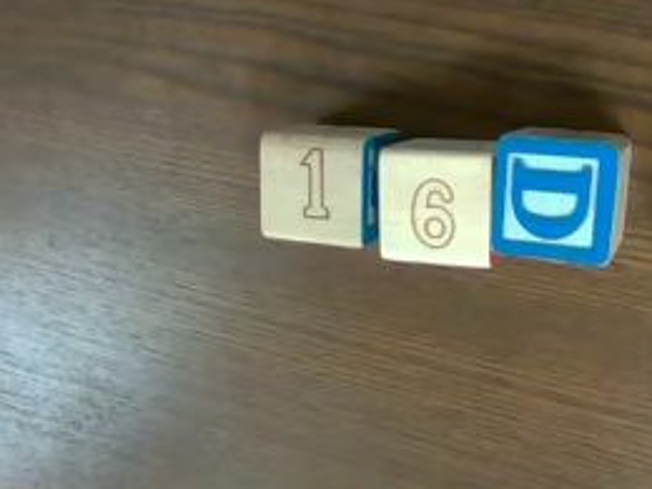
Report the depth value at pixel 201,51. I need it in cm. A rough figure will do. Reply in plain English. The camera sees pixel 201,51 at a depth of 26 cm.
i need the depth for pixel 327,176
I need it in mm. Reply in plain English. Looking through the camera, pixel 327,176 is about 218 mm away.
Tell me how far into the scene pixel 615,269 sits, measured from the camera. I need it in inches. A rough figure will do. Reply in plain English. Relative to the camera, pixel 615,269 sits at a depth of 9 in.
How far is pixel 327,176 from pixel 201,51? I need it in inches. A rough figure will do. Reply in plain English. Between pixel 327,176 and pixel 201,51, the distance is 3 in.
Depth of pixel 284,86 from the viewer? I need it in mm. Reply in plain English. The distance between the lens and pixel 284,86 is 252 mm.
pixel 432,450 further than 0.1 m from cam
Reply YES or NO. YES.
